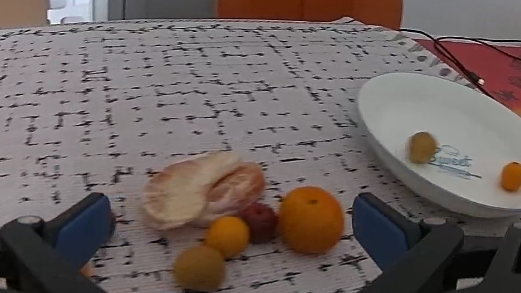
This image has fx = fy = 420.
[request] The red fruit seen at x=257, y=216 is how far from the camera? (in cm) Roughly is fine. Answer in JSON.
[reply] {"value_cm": 24}
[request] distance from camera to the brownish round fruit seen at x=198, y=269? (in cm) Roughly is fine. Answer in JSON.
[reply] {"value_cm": 20}
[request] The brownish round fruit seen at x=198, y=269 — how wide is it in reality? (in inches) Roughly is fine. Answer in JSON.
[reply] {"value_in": 1}
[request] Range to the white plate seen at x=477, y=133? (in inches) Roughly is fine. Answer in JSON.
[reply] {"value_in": 15}
